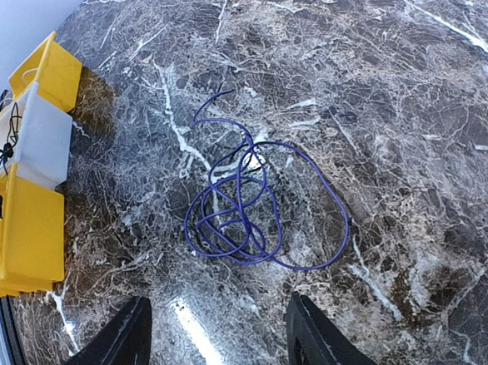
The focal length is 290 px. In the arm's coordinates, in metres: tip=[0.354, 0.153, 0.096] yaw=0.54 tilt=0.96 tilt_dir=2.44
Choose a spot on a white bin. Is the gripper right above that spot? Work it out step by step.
White bin: at (41, 149)
Going straight down, the gripper lands at: (276, 301)
Gap right in the picture ≈ -0.246 m
Gap up in the picture ≈ 0.148 m
Picture right, in the arm's axes = (cos(yaw), sin(yaw)) = (cos(0.54), sin(0.54)) = (0.858, 0.514)
Picture up, in the arm's axes = (-sin(yaw), cos(yaw)) = (-0.514, 0.858)
Move = gap right × picture right + gap up × picture up = -0.246 × (0.858, 0.514) + 0.148 × (-0.514, 0.858) = (-0.287, 0.001) m
Goal = tip + move = (0.354, 0.153) + (-0.287, 0.001) = (0.067, 0.154) m
Length of the move = √((-0.287)² + 0.001²) = 0.287 m
Lined up (within 0.02 m)? 0.287 ≥ 0.02, so no
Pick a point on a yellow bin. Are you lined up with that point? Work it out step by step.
Yellow bin: at (51, 66)
Going straight down, the gripper lands at: (276, 301)
Gap right in the picture ≈ -0.275 m
Gap up in the picture ≈ 0.283 m
Picture right, in the arm's axes = (cos(yaw), sin(yaw)) = (cos(0.54), sin(0.54)) = (0.858, 0.514)
Picture up, in the arm's axes = (-sin(yaw), cos(yaw)) = (-0.514, 0.858)
Move = gap right × picture right + gap up × picture up = -0.275 × (0.858, 0.514) + 0.283 × (-0.514, 0.858) = (-0.381, 0.101) m
Goal = tip + move = (0.354, 0.153) + (-0.381, 0.101) = (-0.027, 0.254) m
Length of the move = √((-0.381)² + 0.101²) = 0.394 m
Lined up (within 0.02 m)? 0.394 ≥ 0.02, so no
